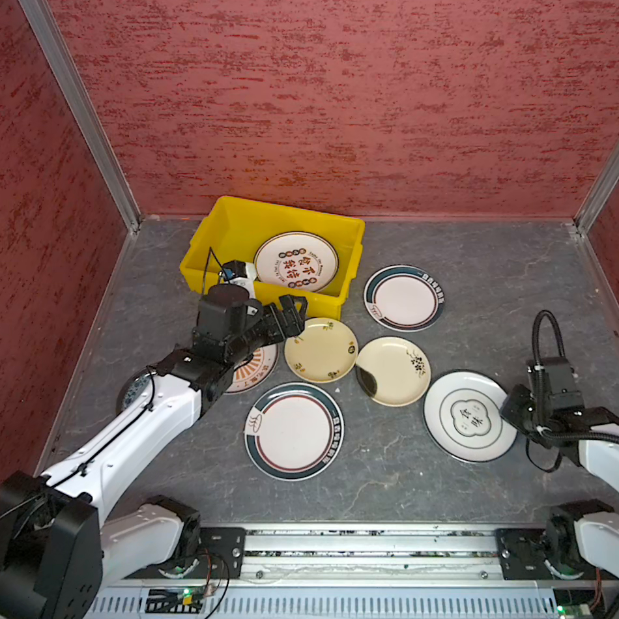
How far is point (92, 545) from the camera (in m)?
0.422
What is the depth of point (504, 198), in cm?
123.4
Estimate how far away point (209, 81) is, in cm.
98.1
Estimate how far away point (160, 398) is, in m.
0.549
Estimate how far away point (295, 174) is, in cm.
117.4
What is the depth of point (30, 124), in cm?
86.7
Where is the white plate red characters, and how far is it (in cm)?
(296, 260), 113.0 cm
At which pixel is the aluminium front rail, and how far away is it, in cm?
(276, 555), 76.3 cm
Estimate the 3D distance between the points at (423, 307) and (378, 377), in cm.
20.7
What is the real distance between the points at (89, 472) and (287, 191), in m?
0.869
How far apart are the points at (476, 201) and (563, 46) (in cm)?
41.7
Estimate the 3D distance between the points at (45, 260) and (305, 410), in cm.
58.0
